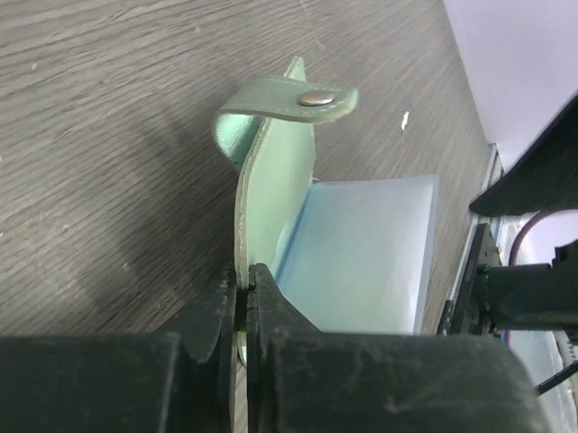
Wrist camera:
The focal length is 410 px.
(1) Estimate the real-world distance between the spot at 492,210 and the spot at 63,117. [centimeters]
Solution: 17.3 cm.
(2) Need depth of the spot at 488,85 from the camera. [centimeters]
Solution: 60.7 cm.
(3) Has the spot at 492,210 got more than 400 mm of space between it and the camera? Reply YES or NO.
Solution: NO.
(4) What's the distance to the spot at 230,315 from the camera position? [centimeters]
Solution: 9.5 cm.
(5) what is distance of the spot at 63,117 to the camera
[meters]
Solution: 0.123 m.
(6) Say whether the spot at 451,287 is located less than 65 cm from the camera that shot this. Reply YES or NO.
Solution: YES.
